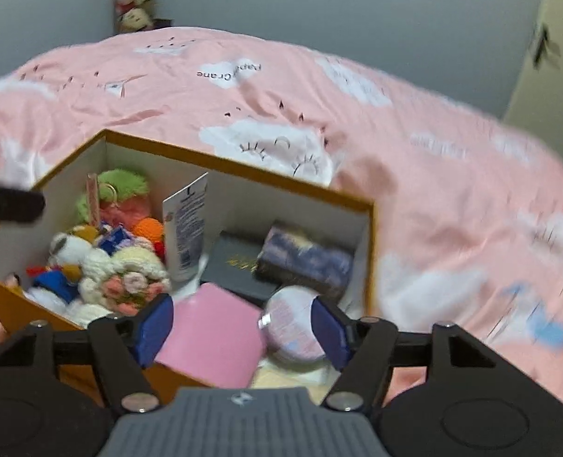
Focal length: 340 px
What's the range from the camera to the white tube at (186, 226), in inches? Approximately 12 in.
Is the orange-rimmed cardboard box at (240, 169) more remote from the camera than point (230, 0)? no
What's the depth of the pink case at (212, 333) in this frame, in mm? Roughly 253 mm from the viewpoint.
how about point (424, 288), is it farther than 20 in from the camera no
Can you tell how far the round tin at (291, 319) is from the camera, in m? Close to 0.28 m.
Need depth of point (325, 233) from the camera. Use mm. Around 356 mm.
